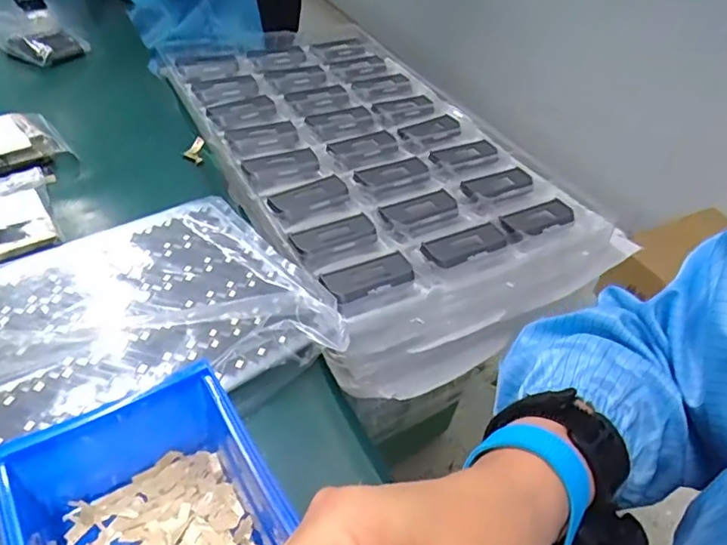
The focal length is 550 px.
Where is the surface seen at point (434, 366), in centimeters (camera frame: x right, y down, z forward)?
(6.0, 7.9, 46.2)

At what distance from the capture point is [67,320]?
1.228ft

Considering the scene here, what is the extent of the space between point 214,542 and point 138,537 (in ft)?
0.130

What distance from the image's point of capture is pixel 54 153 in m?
0.532

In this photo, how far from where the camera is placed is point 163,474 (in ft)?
1.033

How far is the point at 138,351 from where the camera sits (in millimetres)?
363

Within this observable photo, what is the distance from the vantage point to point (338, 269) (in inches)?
17.81

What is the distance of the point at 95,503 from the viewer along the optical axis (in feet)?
0.987

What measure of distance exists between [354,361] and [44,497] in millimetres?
222

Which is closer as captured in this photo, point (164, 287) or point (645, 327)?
point (645, 327)

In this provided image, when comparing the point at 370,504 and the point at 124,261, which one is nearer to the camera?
the point at 370,504

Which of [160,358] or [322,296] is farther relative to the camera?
[322,296]

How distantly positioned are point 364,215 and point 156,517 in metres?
0.301

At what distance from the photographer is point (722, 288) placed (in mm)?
239

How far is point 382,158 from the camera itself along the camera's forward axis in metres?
0.594

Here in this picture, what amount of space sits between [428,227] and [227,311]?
204 mm

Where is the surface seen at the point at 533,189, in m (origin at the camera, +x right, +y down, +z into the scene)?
(0.172, -0.085, 0.559)

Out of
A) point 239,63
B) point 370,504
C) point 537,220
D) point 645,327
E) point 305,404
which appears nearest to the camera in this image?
point 370,504

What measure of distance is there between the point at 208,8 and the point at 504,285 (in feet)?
2.159

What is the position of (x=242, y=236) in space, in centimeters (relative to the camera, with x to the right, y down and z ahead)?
(-9.9, -2.9, 45.1)

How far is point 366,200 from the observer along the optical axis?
53.0 centimetres

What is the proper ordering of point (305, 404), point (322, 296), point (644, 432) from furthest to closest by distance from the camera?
1. point (322, 296)
2. point (305, 404)
3. point (644, 432)

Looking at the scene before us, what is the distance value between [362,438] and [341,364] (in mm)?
92
